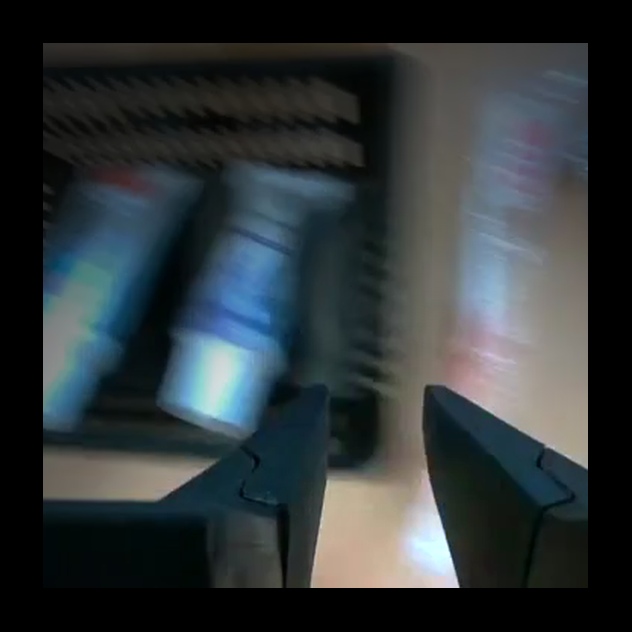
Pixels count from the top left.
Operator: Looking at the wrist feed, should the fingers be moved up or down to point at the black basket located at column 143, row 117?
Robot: up
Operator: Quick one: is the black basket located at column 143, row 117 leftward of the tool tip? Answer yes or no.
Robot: yes
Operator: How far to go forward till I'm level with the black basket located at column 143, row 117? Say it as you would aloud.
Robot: three inches
